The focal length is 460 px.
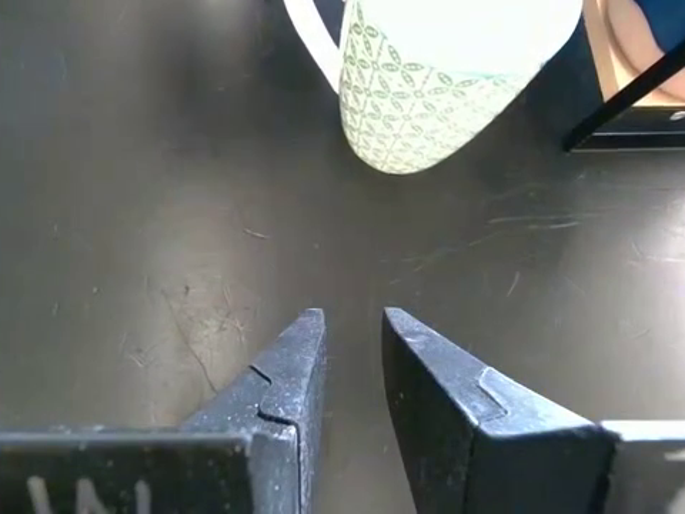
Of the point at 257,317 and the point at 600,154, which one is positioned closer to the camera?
the point at 257,317

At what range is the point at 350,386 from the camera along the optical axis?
226mm

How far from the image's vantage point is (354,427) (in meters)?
0.22

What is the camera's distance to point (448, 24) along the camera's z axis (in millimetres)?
152

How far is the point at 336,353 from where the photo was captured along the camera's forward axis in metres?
0.23

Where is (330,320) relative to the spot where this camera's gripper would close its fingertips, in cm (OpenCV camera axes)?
(-1.2, 1.3, 12.3)

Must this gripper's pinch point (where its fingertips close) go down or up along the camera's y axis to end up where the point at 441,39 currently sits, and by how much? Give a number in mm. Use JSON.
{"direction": "up", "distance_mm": 89}

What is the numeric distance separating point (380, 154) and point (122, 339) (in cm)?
15.2

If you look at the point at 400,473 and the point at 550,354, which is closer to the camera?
the point at 400,473

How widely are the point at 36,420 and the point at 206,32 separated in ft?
0.73

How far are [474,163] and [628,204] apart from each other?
0.306ft

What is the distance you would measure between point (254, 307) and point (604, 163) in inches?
8.61

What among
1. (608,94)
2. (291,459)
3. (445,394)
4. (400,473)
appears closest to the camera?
(291,459)

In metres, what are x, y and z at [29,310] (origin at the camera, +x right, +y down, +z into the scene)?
(-0.151, 0.026, 0.214)

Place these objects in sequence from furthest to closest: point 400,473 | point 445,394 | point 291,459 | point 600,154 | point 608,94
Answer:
point 600,154, point 608,94, point 400,473, point 445,394, point 291,459

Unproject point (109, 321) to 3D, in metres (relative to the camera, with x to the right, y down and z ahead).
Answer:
(-0.113, 0.031, 0.218)

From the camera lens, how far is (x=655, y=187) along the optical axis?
0.912 ft

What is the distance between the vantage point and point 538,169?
271mm

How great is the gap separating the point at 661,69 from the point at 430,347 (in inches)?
7.92

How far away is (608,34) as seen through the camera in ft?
0.78

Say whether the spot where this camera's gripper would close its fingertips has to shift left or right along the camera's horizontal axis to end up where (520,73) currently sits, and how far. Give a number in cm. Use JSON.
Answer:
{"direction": "right", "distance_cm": 5.4}

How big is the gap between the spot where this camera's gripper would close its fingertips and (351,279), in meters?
0.13

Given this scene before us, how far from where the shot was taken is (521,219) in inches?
10.28

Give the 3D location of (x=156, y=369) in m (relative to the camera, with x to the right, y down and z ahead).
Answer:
(-0.089, 0.053, 0.215)

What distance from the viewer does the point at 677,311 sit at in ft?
0.85

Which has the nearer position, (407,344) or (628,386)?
(407,344)

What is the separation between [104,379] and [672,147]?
34.3 centimetres
